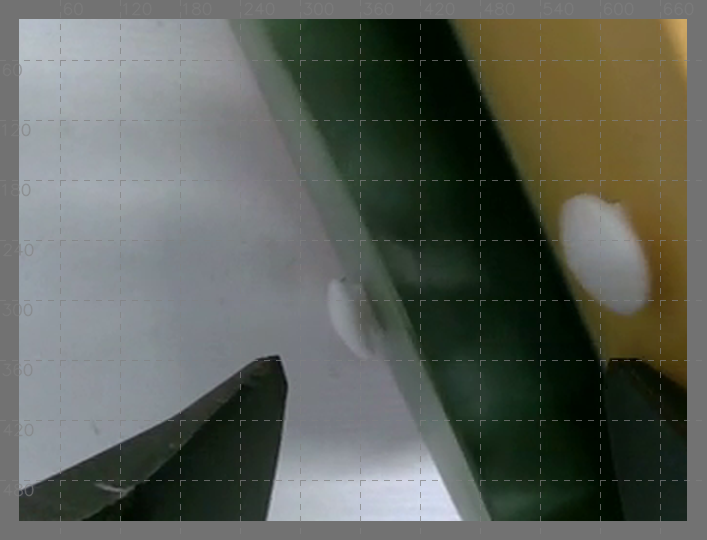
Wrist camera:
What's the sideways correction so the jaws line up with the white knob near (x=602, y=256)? right: 27 millimetres
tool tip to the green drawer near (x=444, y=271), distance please 103 millimetres
